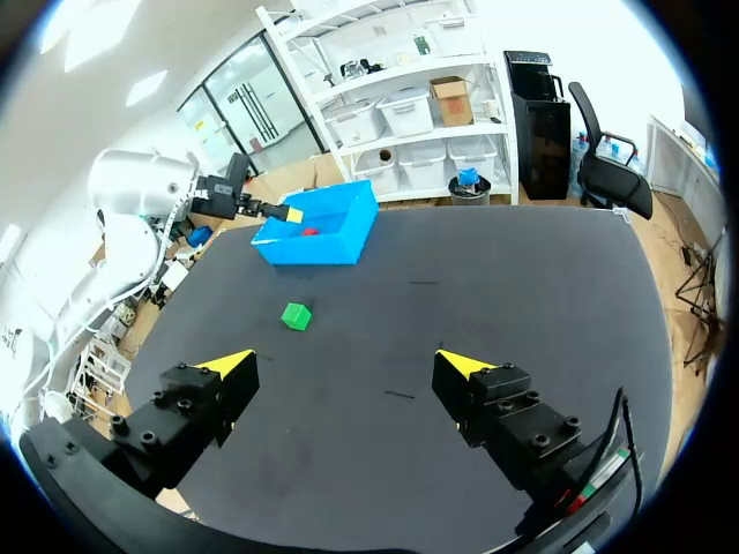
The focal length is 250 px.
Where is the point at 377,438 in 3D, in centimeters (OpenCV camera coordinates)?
(2.3, 18.4, 22.0)

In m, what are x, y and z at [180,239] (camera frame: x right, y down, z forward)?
(-2.878, -0.494, 3.254)

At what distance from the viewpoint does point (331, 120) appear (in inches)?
50.02

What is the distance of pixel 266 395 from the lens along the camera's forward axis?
30.5cm

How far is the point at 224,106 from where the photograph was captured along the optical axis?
3024 mm

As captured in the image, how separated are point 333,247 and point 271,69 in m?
3.659

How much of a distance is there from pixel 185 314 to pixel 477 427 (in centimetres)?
69.3

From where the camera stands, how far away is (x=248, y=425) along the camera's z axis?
0.906 ft

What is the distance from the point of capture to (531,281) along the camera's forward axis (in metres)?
0.267

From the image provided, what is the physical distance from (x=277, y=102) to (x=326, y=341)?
3.793m

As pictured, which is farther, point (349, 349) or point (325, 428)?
point (349, 349)

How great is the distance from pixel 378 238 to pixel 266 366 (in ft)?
0.966

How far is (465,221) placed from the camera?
390 mm

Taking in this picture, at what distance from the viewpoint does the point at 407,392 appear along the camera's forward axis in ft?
0.806

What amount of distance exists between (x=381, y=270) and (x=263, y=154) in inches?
163.89

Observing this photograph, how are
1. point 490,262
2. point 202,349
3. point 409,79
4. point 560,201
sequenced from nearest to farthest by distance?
point 490,262 < point 202,349 < point 560,201 < point 409,79

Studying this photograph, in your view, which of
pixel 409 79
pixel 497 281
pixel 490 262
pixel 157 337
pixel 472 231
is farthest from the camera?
pixel 409 79

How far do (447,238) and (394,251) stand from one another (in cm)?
9.2

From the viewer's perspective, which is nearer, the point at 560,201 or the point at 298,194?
the point at 298,194

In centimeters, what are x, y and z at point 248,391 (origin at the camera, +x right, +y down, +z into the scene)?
(-4.8, 5.6, 9.3)

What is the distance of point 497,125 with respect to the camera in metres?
0.968

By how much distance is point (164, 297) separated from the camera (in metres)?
2.534

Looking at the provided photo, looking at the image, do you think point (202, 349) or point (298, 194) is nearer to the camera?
point (202, 349)
